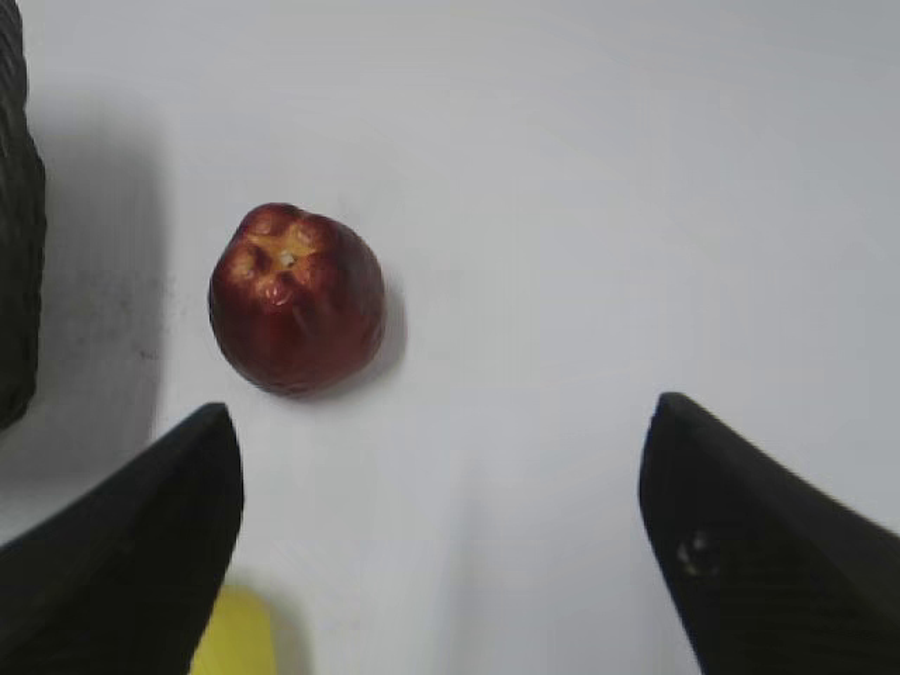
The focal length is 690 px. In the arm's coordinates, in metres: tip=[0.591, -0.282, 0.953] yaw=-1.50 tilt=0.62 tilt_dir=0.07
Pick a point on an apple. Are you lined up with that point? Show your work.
Apple: at (297, 297)
Going straight down, the gripper lands at: (439, 453)
Offset right in the picture ≈ -0.046 m
Offset up in the picture ≈ 0.048 m
Picture right, in the arm's axes = (cos(yaw), sin(yaw)) = (cos(-1.50), sin(-1.50)) = (0.071, -0.997)
Picture up, in the arm's axes = (-sin(yaw), cos(yaw)) = (0.997, 0.071)
Move = offset right × picture right + offset up × picture up = -0.046 × (0.071, -0.997) + 0.048 × (0.997, 0.071) = (0.045, 0.049) m
Target = tip + move = (0.591, -0.282) + (0.045, 0.049) = (0.636, -0.233) m
Distance to move = √(0.045² + 0.049²) = 0.067 m
Lined up (within 0.02 m)? 0.067 ≥ 0.02, so no
